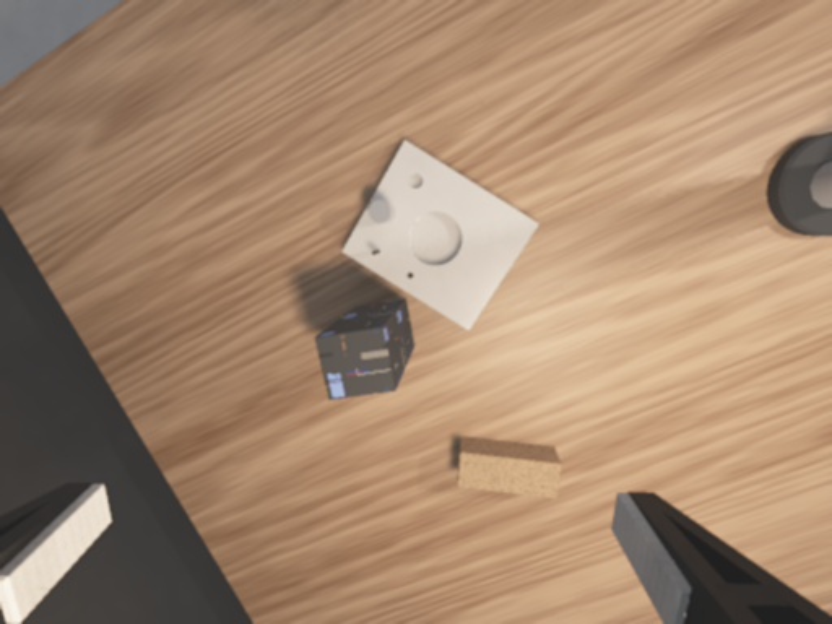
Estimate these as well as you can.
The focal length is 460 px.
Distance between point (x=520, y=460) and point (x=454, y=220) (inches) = 10
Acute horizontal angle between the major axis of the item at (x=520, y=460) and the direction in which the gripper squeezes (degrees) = 3
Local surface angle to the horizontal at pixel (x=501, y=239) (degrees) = 0
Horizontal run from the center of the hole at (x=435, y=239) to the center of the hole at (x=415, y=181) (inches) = 2
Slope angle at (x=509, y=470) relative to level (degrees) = 0
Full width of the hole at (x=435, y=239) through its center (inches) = 2
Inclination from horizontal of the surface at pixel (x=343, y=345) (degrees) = 0
